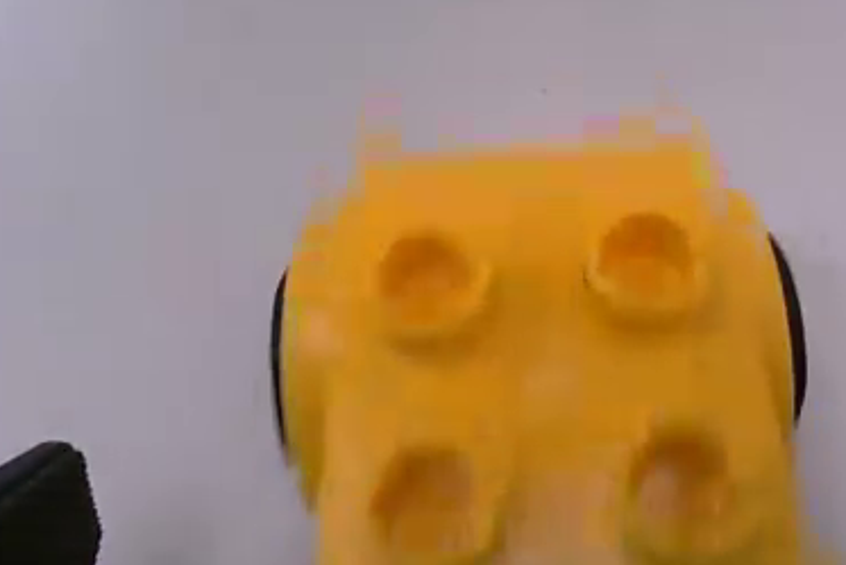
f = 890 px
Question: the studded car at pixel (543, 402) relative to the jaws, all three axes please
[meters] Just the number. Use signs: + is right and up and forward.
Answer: 0.002, 0.025, -0.015

